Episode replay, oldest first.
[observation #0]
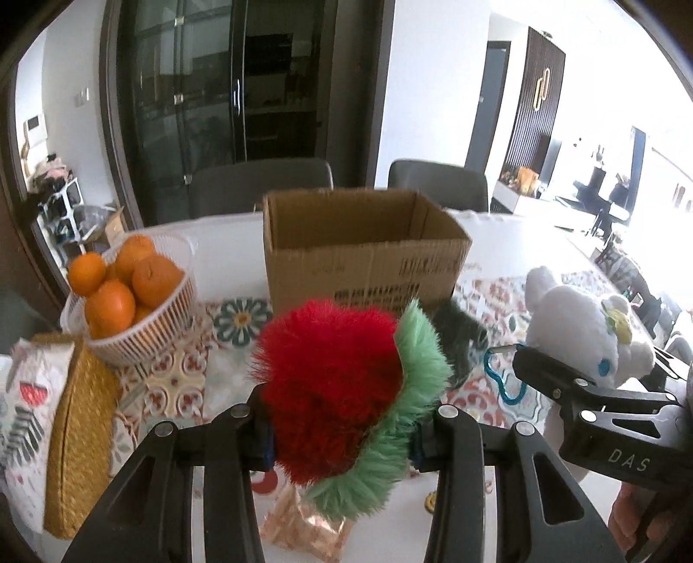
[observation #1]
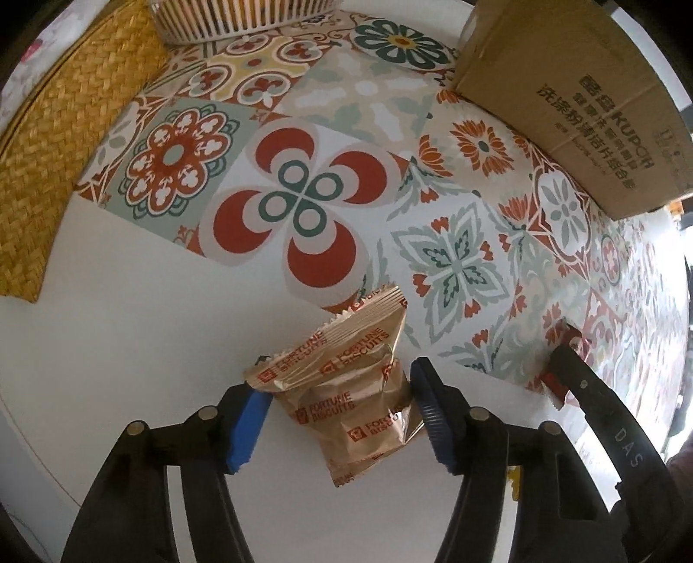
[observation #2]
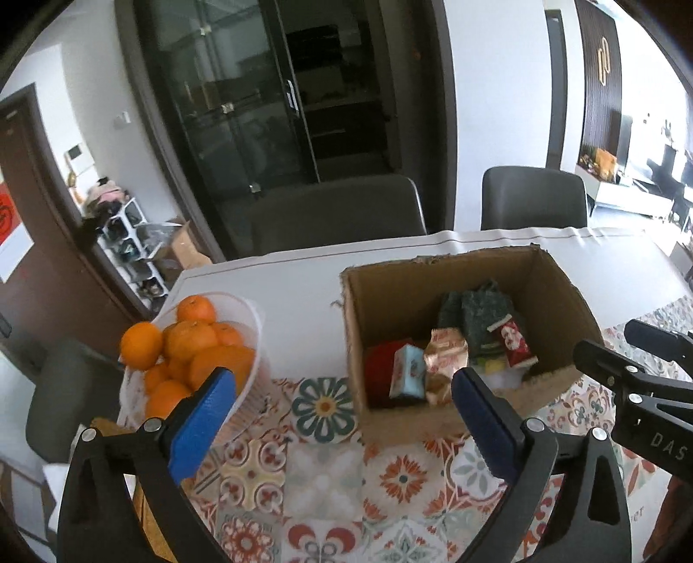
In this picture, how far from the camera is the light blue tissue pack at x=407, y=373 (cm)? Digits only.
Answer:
24.2
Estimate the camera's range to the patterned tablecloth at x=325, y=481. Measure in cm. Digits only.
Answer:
25.5
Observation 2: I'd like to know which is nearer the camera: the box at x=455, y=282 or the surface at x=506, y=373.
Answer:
surface at x=506, y=373
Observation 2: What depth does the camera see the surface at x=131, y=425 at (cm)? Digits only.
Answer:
24.7
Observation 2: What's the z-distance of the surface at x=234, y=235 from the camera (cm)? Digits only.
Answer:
163.5
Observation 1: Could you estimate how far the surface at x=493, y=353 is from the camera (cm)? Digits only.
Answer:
13.7
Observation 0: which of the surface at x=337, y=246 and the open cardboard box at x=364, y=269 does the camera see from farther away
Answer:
surface at x=337, y=246
